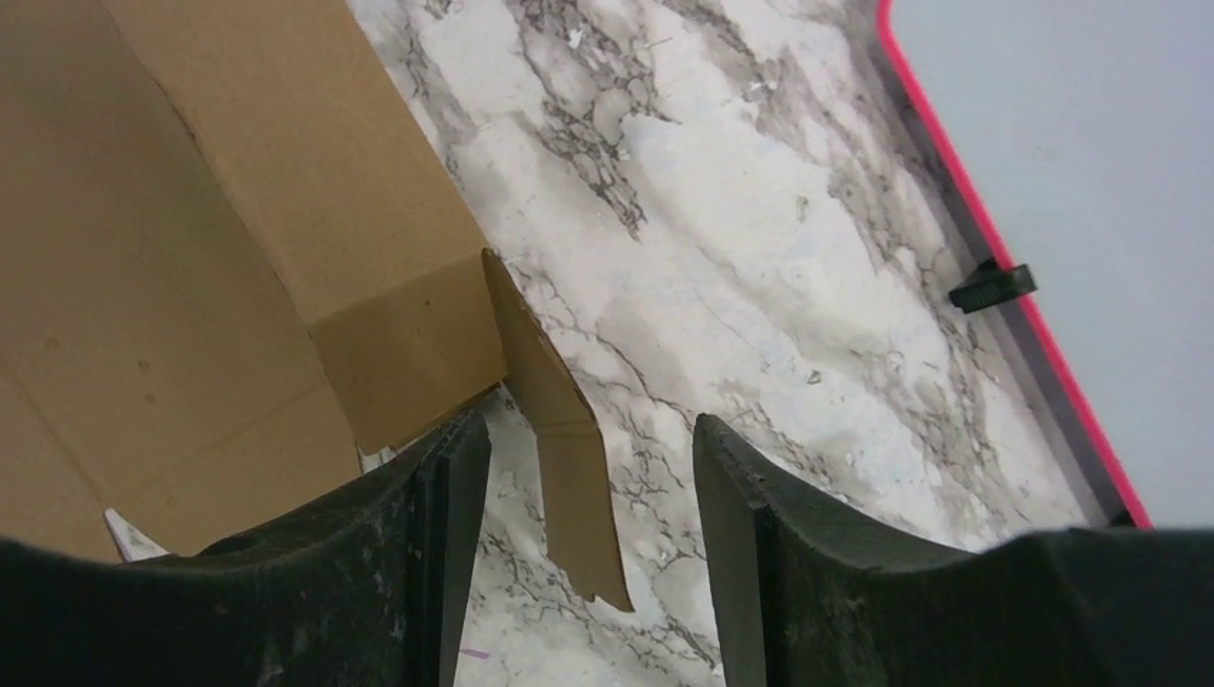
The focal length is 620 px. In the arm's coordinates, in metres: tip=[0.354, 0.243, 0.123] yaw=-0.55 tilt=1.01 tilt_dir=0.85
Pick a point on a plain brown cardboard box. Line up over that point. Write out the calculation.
Plain brown cardboard box: pixel (288, 206)
Where the gripper would land: (569, 425)
Offset right in the image ≈ -0.069 m
Offset up in the image ≈ 0.050 m
Image right, in the arm's axes = (cos(yaw), sin(yaw)) = (cos(-0.55), sin(-0.55)) = (0.853, -0.523)
Image up, in the arm's axes = (-sin(yaw), cos(yaw)) = (0.523, 0.853)
Move = offset right * image right + offset up * image up = -0.069 * (0.853, -0.523) + 0.050 * (0.523, 0.853) = (-0.033, 0.079) m
Goal = tip + move = (0.354, 0.243) + (-0.033, 0.079) = (0.321, 0.322) m
Distance to move = sqrt((-0.033)^2 + 0.079^2) = 0.086 m
Already lined up (within 0.02 m)? 0.086 >= 0.02, so no
